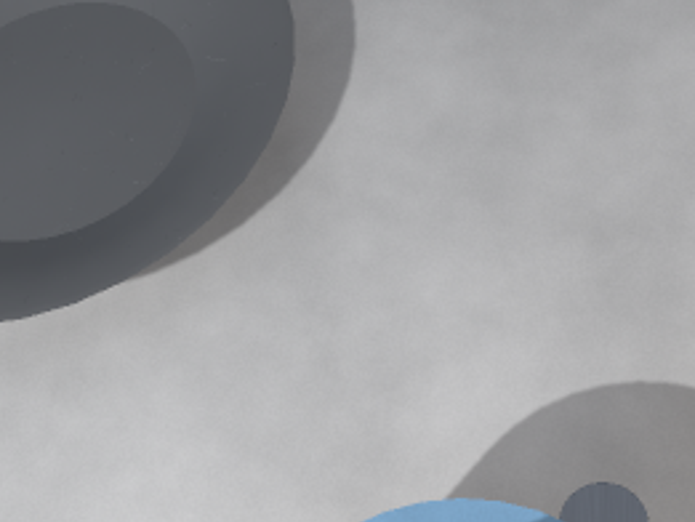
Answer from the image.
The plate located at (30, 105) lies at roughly 0.335 m from the camera.
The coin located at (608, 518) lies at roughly 0.220 m from the camera.
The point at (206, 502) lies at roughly 0.250 m from the camera.
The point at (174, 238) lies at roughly 0.274 m from the camera.
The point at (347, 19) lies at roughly 0.331 m from the camera.
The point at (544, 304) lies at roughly 0.258 m from the camera.
